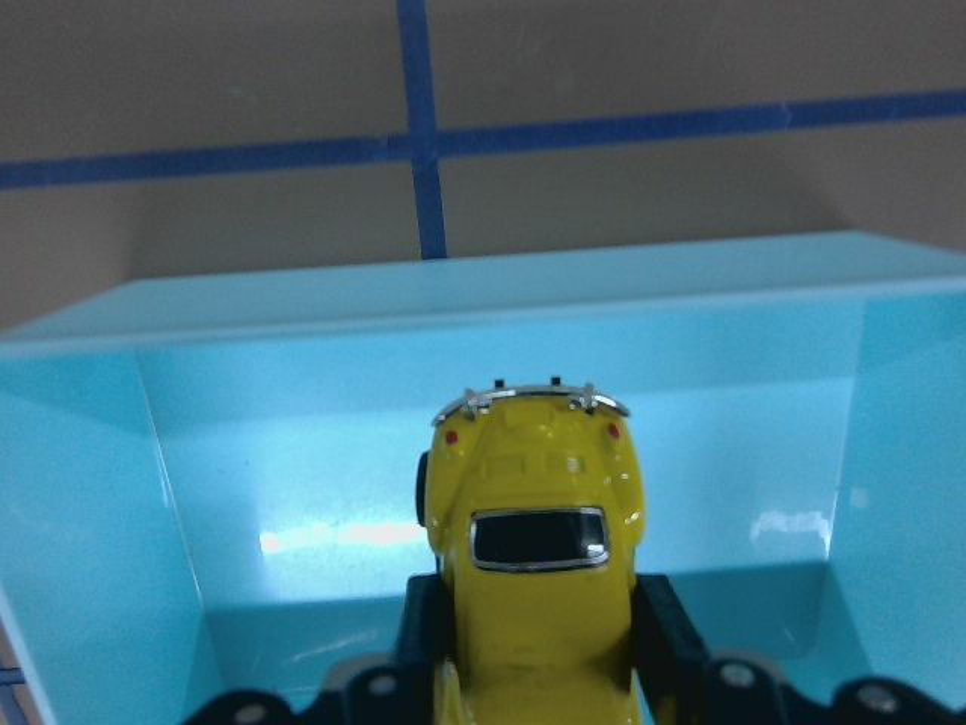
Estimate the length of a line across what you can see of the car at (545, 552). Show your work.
Actual size ≈ 4.3 cm
Edges: (433, 552), (634, 552)
Size in the image = 634 − 433 = 201 px
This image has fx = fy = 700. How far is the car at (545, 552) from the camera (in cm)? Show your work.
Depth = focal length × actual size / size in the image = 700 × 4.3 / 201 = 15.0 cm
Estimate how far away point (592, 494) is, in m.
0.144
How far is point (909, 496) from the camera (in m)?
0.266
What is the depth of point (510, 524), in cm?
14.2
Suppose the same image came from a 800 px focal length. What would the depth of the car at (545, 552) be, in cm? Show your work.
Depth = focal length × actual size / size in the image = 800 × 4.3 / 201 = 17.1 cm
